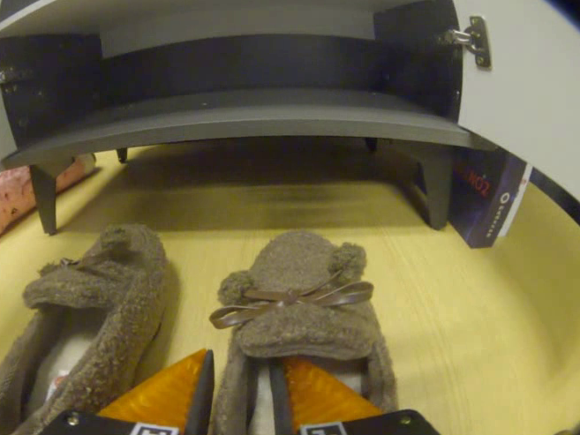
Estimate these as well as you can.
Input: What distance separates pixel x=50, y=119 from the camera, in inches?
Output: Approximately 9.7 in
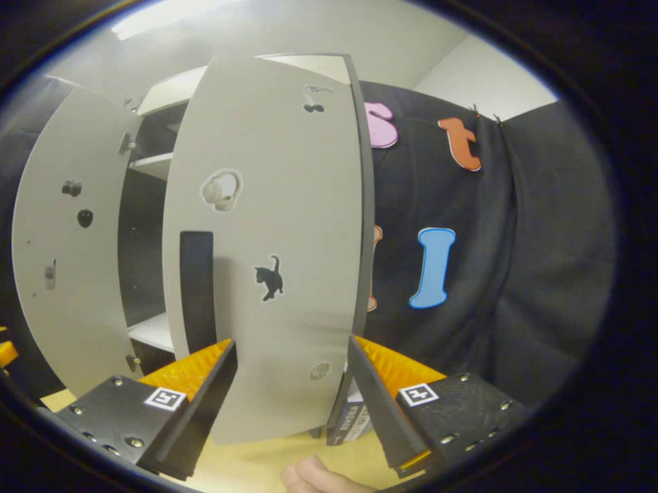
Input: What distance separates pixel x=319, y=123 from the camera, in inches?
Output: Approximately 10.7 in
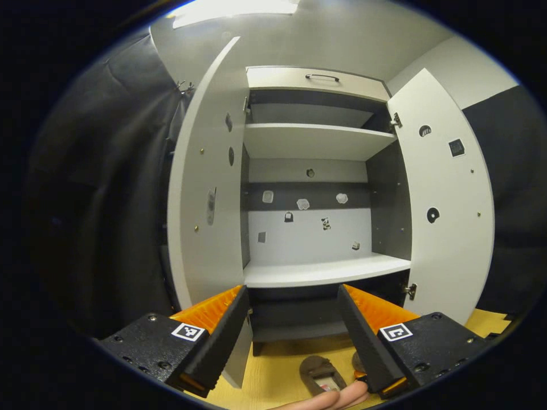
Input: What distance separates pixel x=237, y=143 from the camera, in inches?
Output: Approximately 14.9 in
